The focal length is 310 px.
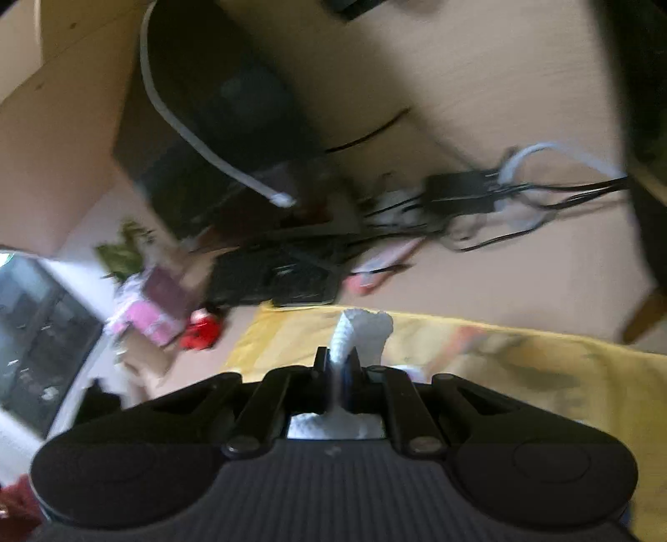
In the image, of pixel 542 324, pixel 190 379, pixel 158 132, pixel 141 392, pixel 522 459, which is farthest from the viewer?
pixel 141 392

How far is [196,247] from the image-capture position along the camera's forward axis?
0.770 m

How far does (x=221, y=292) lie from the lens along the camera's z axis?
646 millimetres

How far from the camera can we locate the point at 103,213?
4.013 feet

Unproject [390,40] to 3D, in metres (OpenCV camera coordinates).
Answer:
(0.072, -0.285, 0.285)

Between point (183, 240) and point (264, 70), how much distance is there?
653 millimetres

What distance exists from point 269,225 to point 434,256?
0.834 ft

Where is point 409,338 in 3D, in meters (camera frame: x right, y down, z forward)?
(0.084, 0.063, 0.320)

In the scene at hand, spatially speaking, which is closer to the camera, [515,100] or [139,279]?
[515,100]

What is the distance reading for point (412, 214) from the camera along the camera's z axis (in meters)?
0.431

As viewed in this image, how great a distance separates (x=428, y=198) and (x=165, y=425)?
0.414m

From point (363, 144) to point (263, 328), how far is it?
1.107ft

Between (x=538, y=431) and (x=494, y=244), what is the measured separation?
1.066 ft

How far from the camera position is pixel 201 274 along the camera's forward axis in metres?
0.966

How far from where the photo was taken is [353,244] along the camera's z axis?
0.501 metres

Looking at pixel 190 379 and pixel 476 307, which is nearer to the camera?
pixel 476 307

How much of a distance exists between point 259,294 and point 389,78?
40.7cm

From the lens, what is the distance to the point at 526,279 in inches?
10.86

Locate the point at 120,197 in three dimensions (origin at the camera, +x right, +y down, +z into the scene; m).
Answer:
(-1.034, -0.404, 1.243)

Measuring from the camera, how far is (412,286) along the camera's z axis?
374mm

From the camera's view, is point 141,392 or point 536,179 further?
point 141,392

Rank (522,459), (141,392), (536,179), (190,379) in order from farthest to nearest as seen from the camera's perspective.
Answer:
(141,392), (190,379), (536,179), (522,459)

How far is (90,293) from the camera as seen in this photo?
136.0cm
